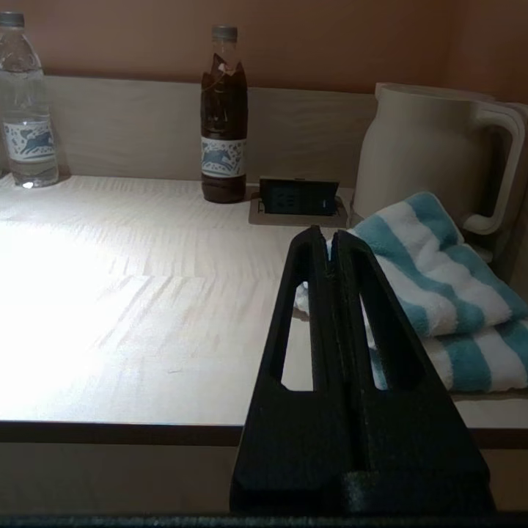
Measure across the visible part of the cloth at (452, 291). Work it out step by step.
True size ≈ 18.8 cm
Endpoints: (397, 202), (513, 389)
Size in the image = √((513 - 397)² + (389 - 202)²) = 220 px
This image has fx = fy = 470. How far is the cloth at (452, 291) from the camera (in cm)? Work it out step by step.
Depth = focal length · true size / size in the image = 470 · 18.8 / 220 = 40.2 cm
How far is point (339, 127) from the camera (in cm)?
73.7
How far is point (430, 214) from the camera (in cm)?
43.4
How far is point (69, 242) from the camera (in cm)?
54.3
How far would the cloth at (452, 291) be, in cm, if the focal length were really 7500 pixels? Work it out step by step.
Depth = focal length · true size / size in the image = 7500 · 18.8 / 220 = 640.9 cm
